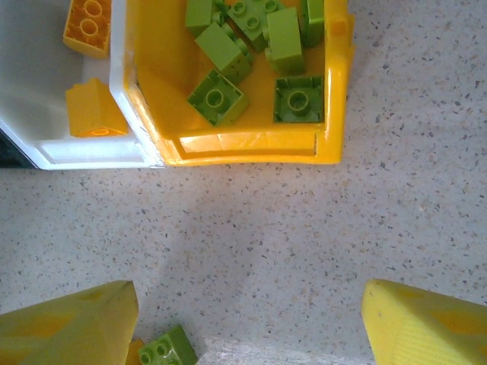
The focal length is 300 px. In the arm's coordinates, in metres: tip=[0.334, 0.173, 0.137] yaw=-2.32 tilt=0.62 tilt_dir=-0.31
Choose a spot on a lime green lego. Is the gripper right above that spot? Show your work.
Lime green lego: at (171, 349)
Spot straight below the gripper: (299, 249)
Gap right in the picture ≈ -0.093 m
Gap up in the picture ≈ -0.074 m
Picture right, in the arm's axes = (cos(yaw), sin(yaw)) = (cos(-2.32), sin(-2.32)) = (-0.681, -0.732)
Picture up, in the arm's axes = (-sin(yaw), cos(yaw)) = (0.732, -0.681)
Move = gap right × picture right + gap up × picture up = -0.093 × (-0.681, -0.732) + (-0.074) × (0.732, -0.681) = (0.009, 0.118) m
New position = tip + move = (0.334, 0.173) + (0.009, 0.118) = (0.343, 0.291) m
Length of the move = √(0.009² + 0.118²) = 0.118 m
Lined up (within 0.02 m)? 0.118 ≥ 0.02, so no
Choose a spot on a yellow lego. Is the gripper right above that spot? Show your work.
Yellow lego: at (95, 115)
Spot straight below the gripper: (299, 249)
Gap right in the picture ≈ -0.148 m
Gap up in the picture ≈ 0.102 m
Picture right, in the arm's axes = (cos(yaw), sin(yaw)) = (cos(-2.32), sin(-2.32)) = (-0.681, -0.732)
Picture up, in the arm's axes = (-sin(yaw), cos(yaw)) = (0.732, -0.681)
Move = gap right × picture right + gap up × picture up = -0.148 × (-0.681, -0.732) + 0.102 × (0.732, -0.681) = (0.175, 0.039) m
New position = tip + move = (0.334, 0.173) + (0.175, 0.039) = (0.509, 0.212) m
Length of the move = √(0.175² + 0.039²) = 0.179 m
Lined up (within 0.02 m)? 0.179 ≥ 0.02, so no
